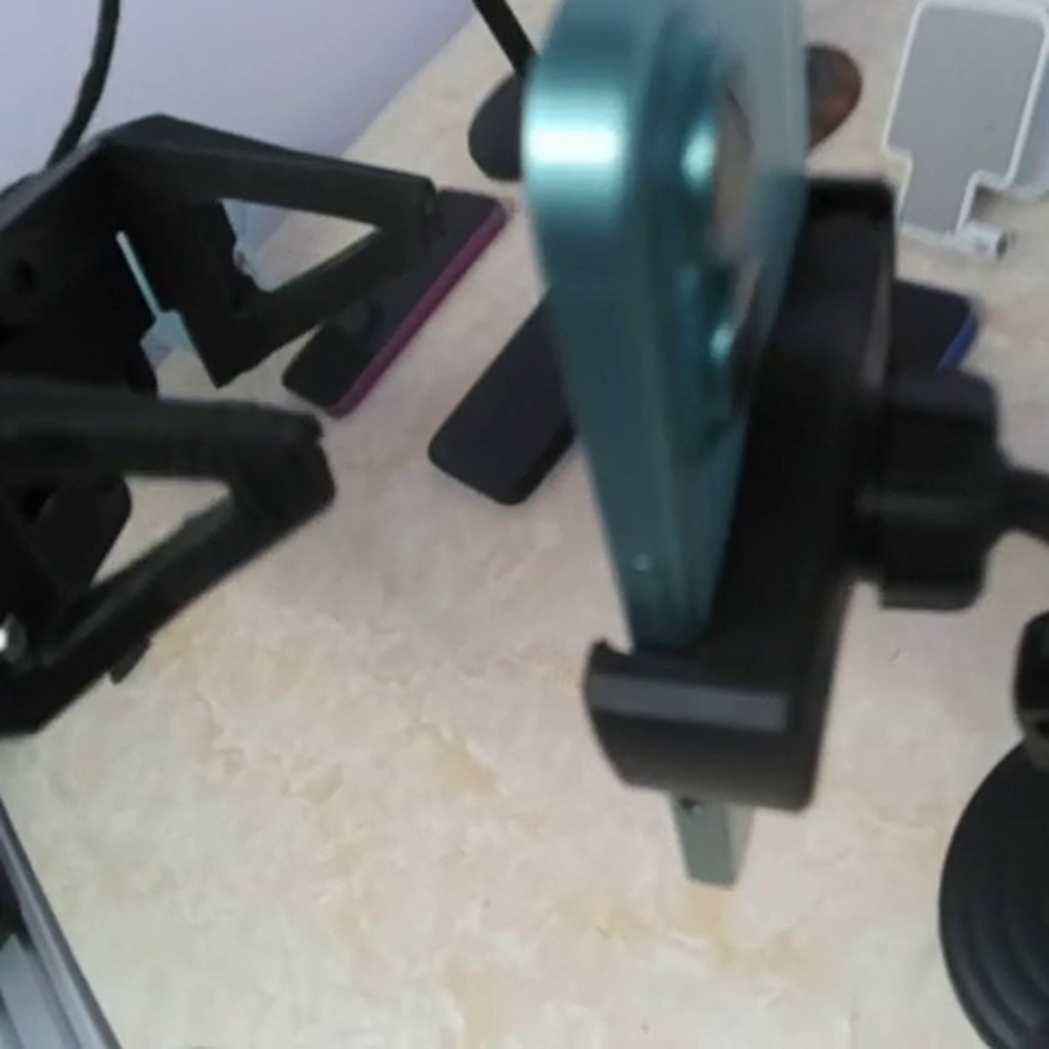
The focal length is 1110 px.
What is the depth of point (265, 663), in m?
0.488
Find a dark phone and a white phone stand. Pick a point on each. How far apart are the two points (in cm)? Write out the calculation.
Dark phone: pixel (355, 348), depth ~ 57.7 cm
White phone stand: pixel (1010, 88), depth ~ 38.2 cm
Offset in the image plane ~ 29.1 cm
Depth offset = 57.7 - 38.2 = 19.5 cm
Distance = sqrt(offset in the image plane**2 + depth offset**2) = sqrt(29.1**2 + 19.5**2) = 35.0 cm
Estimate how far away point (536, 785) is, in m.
0.380
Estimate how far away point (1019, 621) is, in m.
0.325
